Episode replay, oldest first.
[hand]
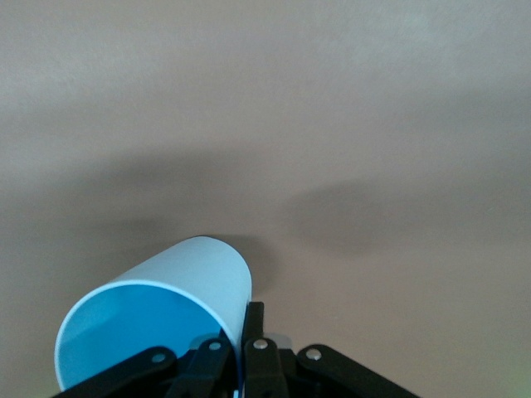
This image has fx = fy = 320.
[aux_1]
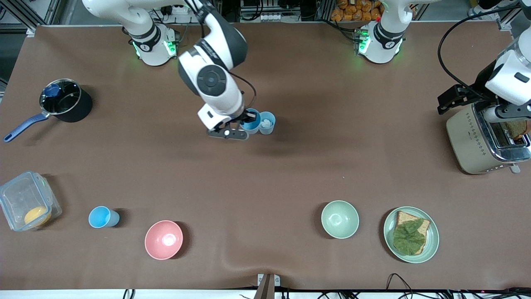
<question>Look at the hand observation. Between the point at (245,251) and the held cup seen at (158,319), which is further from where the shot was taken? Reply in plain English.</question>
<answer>My answer is the point at (245,251).</answer>
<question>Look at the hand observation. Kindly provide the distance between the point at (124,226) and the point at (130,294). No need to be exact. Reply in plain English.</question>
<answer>Roughly 0.19 meters in a straight line.</answer>
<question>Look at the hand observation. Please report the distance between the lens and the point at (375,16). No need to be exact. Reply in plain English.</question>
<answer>It's 0.27 meters away.</answer>
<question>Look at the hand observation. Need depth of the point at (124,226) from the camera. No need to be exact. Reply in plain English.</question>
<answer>0.33 meters.</answer>
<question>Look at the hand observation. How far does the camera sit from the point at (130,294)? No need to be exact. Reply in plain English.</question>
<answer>Roughly 0.16 meters from the viewpoint.</answer>
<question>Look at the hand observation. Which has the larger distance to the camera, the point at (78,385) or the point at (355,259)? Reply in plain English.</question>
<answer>Farther: the point at (355,259)</answer>
